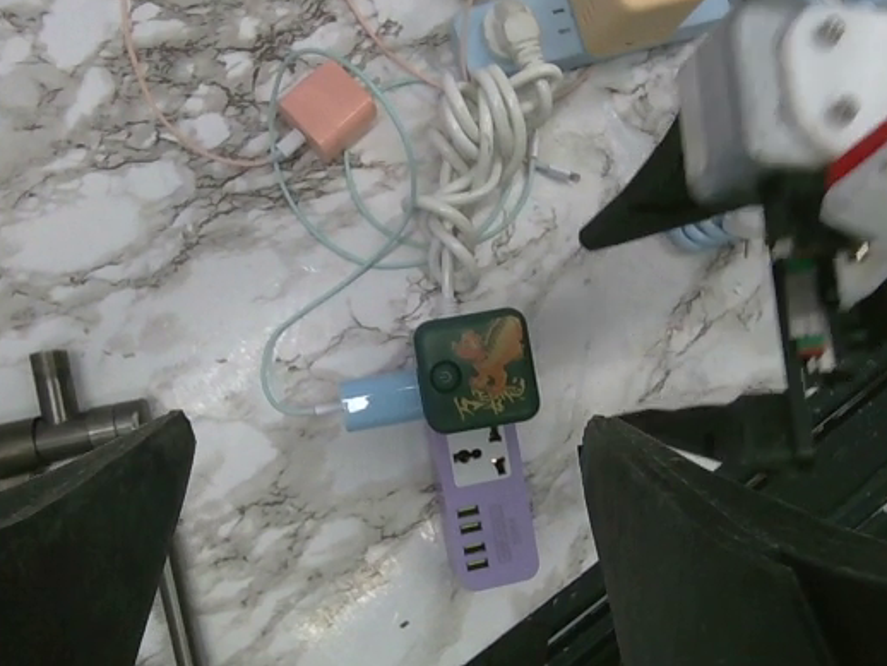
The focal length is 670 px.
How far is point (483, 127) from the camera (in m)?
0.364
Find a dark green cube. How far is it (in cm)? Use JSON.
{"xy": [475, 362], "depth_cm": 32.8}
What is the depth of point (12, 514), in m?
0.089
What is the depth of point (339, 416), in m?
0.410
